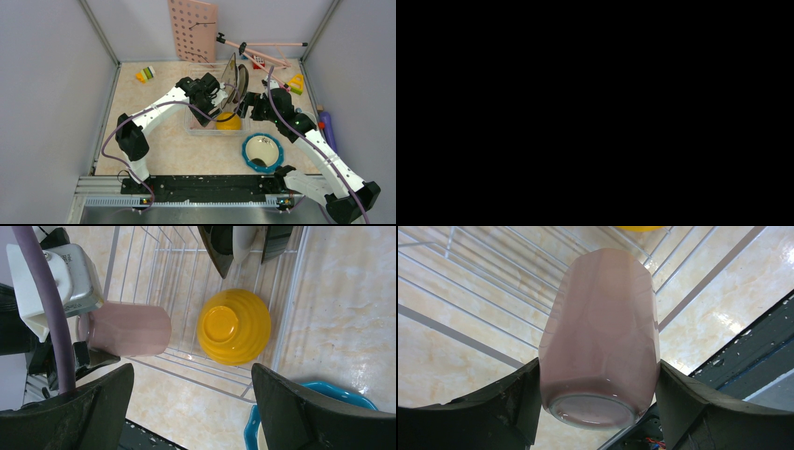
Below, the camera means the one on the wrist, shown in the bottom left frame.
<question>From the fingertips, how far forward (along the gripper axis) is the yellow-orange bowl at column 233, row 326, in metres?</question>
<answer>0.116 metres.</answer>
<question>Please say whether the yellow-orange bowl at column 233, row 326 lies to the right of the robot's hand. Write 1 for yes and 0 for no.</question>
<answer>1</answer>
